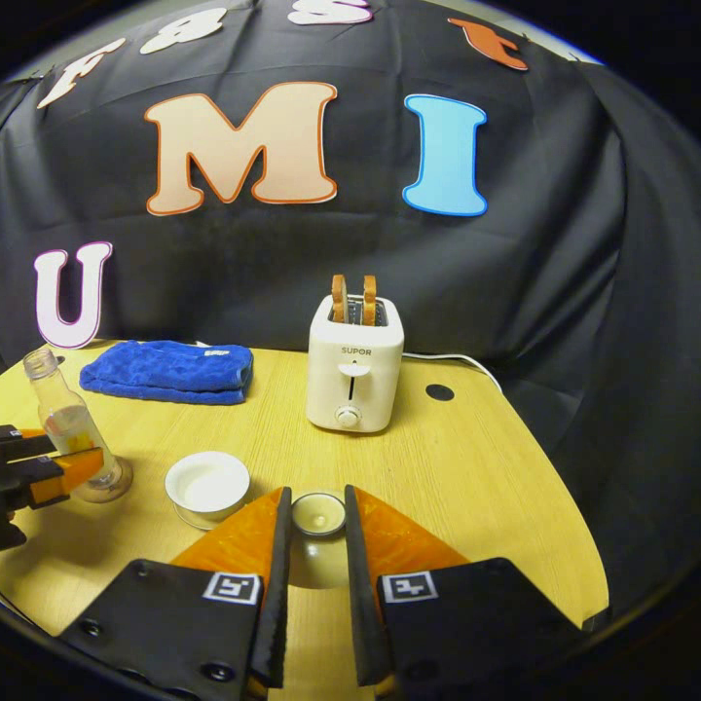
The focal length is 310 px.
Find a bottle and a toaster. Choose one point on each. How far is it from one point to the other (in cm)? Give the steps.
Bottle: at (68, 424), depth ≈ 24.5 cm
Toaster: at (353, 349), depth ≈ 38.0 cm
Offset in the image plane ≈ 32.1 cm
Depth offset = 38.0 − 24.5 = 13.5 cm
Total distance = √(offset in the image plane² + depth offset²) = √(32.1² + 13.5²) = 34.8 cm
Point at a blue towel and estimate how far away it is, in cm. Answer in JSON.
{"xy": [164, 371], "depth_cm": 53.9}
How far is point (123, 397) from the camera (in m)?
0.49
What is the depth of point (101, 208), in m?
0.51
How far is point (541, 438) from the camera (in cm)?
63.1
